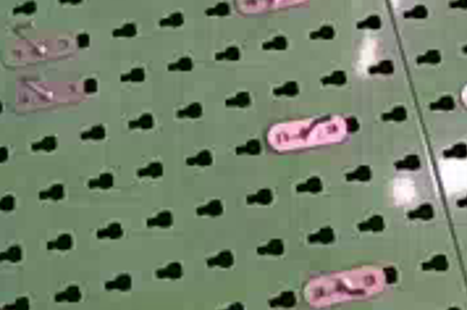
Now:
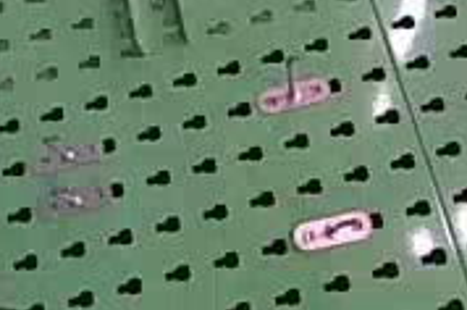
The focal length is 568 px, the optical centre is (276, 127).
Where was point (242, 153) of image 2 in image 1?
[219, 53]
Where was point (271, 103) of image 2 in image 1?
[251, 4]
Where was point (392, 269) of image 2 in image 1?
[365, 172]
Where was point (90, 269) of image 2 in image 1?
[61, 163]
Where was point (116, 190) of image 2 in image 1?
[89, 85]
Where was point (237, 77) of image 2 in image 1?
out of view
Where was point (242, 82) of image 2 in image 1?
out of view
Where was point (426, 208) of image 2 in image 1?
[402, 114]
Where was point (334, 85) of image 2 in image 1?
out of view
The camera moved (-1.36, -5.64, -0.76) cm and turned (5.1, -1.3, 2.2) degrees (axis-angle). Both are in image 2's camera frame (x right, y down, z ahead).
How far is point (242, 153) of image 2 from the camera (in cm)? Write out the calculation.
Match in image 1: (219, 53)
Lens distortion: small
Without the rotation = (219, 53) rotated by (-5.1, 1.3, -2.2) degrees = (231, 106)
Parallax in y = 106 - 153 = -47 px
Pixels from centre = 106 - 127 = -21 px
Depth = (focal length · move down - pixels from centre · move ahead) / parallax = (568 · (-5.64) - (-21) · (-0.76)) / (-47) = (-3203.52 - 15.96) / (-47) = -3219.48 / (-47) = 68.5 cm
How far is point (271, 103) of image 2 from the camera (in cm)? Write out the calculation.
Match in image 1: (251, 4)
Lens distortion: small
Without the rotation = (251, 4) rotated by (-5.1, 1.3, -2.2) degrees = (261, 57)
Parallax in y = 57 - 103 = -46 px
Pixels from centre = 57 - 127 = -70 px
Depth = (focal length · move down - pixels from centre · move ahead) / parallax = (568 · (-5.64) - (-70) · (-0.76)) / (-46) = (-3203.52 - 53.2) / (-46) = -3256.72 / (-46) = 70.8 cm
